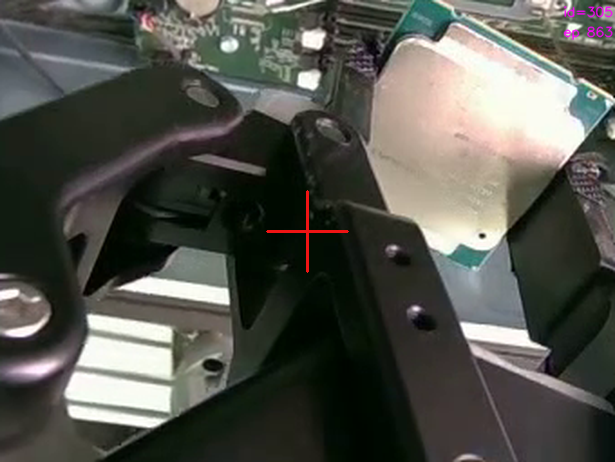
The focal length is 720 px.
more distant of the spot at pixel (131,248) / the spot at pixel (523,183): The spot at pixel (523,183)
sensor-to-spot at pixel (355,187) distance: 10.3cm
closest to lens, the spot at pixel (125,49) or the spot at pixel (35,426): The spot at pixel (35,426)
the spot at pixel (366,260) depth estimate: 8.4cm
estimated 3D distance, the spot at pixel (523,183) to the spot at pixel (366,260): 7.4cm
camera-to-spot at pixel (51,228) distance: 7.5cm
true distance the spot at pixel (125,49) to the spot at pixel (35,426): 31.6cm
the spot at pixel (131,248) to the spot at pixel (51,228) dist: 3.1cm
